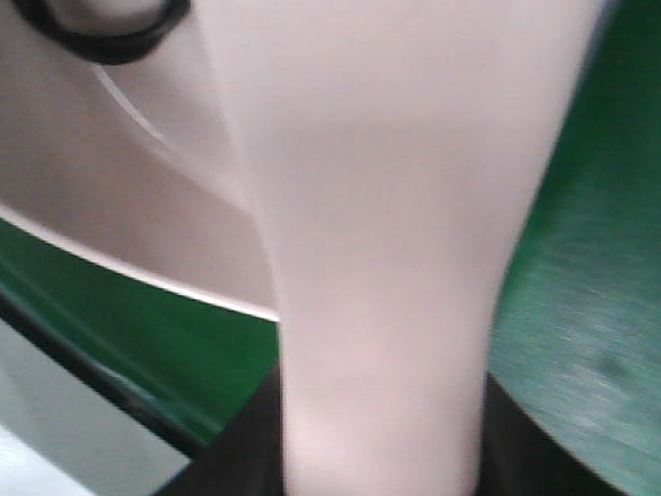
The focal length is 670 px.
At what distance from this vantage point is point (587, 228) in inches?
7.46

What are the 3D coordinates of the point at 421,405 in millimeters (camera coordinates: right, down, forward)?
(14, 23, 101)

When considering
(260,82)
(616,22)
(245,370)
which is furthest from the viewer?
(245,370)

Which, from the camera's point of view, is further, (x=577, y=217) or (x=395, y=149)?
(x=577, y=217)

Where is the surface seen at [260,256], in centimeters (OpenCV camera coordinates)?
(-2.0, 0.2, 19.5)

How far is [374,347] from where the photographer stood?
8.3 cm

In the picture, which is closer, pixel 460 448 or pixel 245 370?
pixel 460 448

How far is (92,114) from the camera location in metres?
0.197

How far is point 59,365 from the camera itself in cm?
24.8

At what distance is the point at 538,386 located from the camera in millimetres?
209

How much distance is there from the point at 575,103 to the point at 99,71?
5.43 inches

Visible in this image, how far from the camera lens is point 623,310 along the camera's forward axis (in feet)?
0.636

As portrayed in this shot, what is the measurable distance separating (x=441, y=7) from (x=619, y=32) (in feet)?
0.398

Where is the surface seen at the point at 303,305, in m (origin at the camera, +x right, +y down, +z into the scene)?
(-0.003, 0.007, 0.084)

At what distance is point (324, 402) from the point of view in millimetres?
140

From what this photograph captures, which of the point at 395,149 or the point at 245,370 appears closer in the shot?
the point at 395,149

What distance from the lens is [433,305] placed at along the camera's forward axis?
3.23 inches

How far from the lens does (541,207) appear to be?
0.644 feet

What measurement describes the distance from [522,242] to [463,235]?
12.4 cm

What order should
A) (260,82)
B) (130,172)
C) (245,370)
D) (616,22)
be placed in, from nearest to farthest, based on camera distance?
1. (260,82)
2. (616,22)
3. (130,172)
4. (245,370)

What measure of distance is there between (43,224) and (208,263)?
0.040m

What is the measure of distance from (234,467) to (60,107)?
14.4cm
